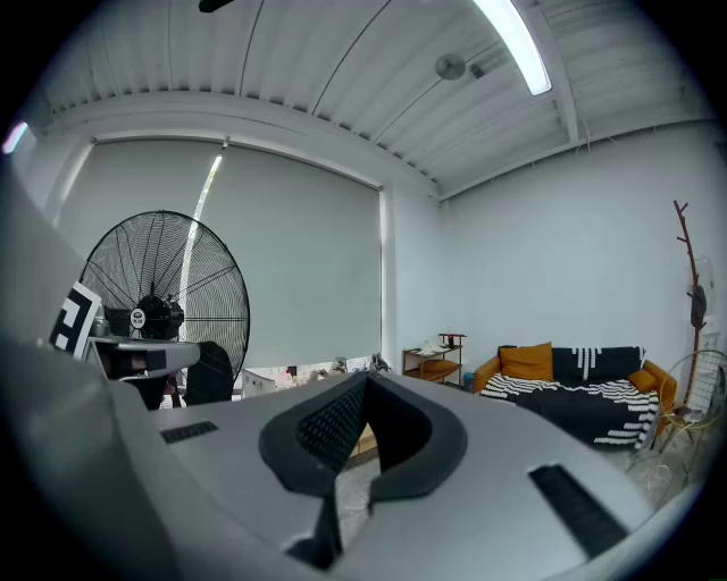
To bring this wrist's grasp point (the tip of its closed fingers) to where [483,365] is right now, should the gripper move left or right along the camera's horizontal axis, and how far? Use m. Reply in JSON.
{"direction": "right", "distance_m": 1.132}

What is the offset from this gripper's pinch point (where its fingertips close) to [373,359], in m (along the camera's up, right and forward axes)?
(-0.605, 0.064, 1.443)

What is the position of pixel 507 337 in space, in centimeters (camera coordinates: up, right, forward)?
(-55.2, 159.1, 160.6)

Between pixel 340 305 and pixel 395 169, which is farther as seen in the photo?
pixel 395 169

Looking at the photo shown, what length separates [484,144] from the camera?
141.5 centimetres

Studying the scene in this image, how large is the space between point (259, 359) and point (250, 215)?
3.692 ft

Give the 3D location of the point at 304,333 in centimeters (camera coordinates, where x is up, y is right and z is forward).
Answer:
(-35.8, -50.5, 133.5)

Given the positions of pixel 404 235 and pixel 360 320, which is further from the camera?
pixel 404 235

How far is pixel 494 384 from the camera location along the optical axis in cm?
121.0

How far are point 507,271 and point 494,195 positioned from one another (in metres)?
1.025

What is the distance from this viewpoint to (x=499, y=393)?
3.461 feet

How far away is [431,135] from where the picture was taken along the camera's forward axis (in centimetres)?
145.1

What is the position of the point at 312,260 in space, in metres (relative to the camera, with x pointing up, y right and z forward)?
(0.248, -0.465, 1.434)

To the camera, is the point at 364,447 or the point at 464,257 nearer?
the point at 364,447

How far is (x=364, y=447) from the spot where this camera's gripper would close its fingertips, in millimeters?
890

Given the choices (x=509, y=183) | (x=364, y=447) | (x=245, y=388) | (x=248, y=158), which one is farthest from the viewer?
(x=509, y=183)

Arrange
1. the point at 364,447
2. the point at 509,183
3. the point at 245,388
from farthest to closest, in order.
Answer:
1. the point at 509,183
2. the point at 245,388
3. the point at 364,447

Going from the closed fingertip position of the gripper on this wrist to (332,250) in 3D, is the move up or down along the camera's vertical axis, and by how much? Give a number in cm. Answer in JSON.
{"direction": "up", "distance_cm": 41.2}

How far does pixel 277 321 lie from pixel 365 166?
1.799 metres

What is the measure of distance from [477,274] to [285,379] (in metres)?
2.355

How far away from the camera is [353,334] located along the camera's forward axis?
1.580 m

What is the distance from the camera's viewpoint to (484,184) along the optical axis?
1.887 meters

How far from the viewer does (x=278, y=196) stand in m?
1.299

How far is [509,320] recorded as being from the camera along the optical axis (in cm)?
161.2

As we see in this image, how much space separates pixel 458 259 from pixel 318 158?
82.52 inches

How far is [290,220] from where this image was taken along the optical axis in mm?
1348

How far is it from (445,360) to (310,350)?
139.8 cm
